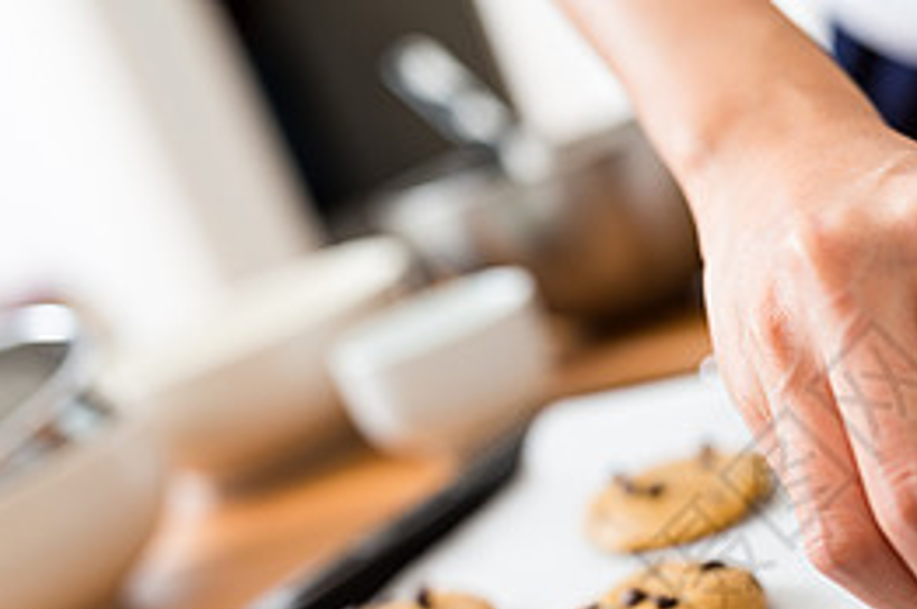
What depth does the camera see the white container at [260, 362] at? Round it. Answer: 40 inches
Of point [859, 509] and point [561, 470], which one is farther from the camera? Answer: point [561, 470]
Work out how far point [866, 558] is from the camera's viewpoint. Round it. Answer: 22 inches
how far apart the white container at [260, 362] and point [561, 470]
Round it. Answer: 8 inches
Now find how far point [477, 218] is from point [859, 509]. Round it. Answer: 21 inches
